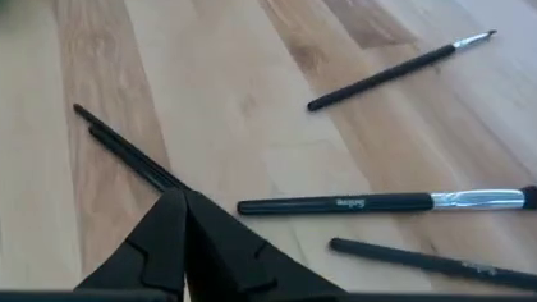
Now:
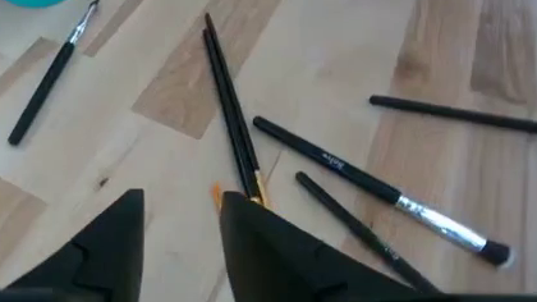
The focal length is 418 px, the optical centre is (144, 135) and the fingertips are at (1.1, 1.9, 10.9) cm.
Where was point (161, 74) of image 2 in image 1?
[86, 222]
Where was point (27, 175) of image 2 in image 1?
out of view
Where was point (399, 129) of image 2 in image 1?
[356, 122]
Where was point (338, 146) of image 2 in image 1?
[336, 182]
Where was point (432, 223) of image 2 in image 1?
[470, 204]
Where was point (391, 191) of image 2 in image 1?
[421, 197]
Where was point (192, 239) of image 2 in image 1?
out of view
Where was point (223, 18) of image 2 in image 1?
[95, 100]
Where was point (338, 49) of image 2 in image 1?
[235, 71]
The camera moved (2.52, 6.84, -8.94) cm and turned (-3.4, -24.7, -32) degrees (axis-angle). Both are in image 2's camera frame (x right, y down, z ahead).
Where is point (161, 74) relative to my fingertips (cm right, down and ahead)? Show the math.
In image 1: (86, 222)
Lens distortion: small
With the camera's turn undone = (86, 222) rotated by (3.4, 24.7, 32) degrees = (229, 204)
Shift in y = 204 - 74 = 130 px
Pixels from centre = 204 - 135 = 69 px
Depth = (focal length · move down - pixels from centre · move ahead) / shift = (418 · 6.84 - 69 · (-8.94)) / 130 = (2859.12 - (-616.86)) / 130 = 3475.98 / 130 = 26.7 cm
Right of the camera = (x - centre x) · depth / focal length = (161 - 144) · 26.7 / 418 = 1.1 cm
Down from the camera = (y - centre y) · depth / focal length = (74 - 135) · 26.7 / 418 = -3.9 cm
Offset = (right, down, depth) - fingertips = (1.1, -3.9, 26.7) - (1.1, 1.9, 10.9) = (0.0, -5.8, 15.8) cm
Between the fingers? no
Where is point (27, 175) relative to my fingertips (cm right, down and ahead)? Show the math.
In image 1: out of view, so can't triangulate
Depth ≈ 22.6 cm
Right of the camera = (x - centre x) · depth / focal length = (27 - 144) · 22.6 / 418 = -6.3 cm
Down from the camera = (y - centre y) · depth / focal length = (175 - 135) · 22.6 / 418 = 2.2 cm
Offset = (right, down, depth) - fingertips = (-6.3, 2.2, 22.6) - (1.1, 1.9, 10.9) = (-7.4, 0.3, 11.7) cm
Between the fingers? no
